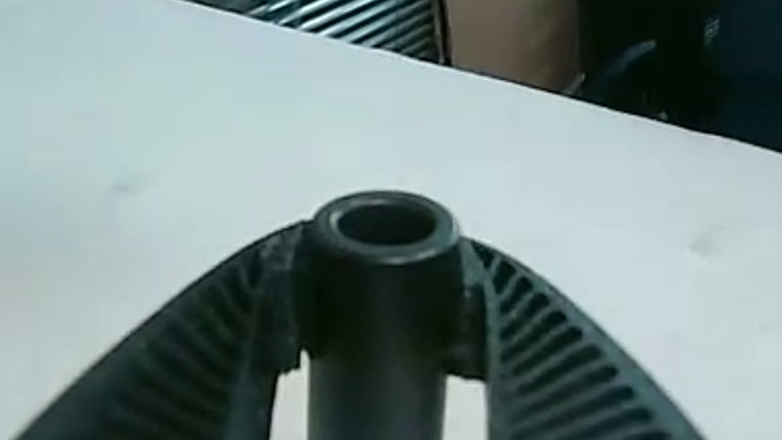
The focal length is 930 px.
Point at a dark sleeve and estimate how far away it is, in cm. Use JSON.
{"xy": [383, 332], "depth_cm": 12.0}
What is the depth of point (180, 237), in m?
0.387
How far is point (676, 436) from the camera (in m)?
0.090
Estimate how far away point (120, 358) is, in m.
0.101
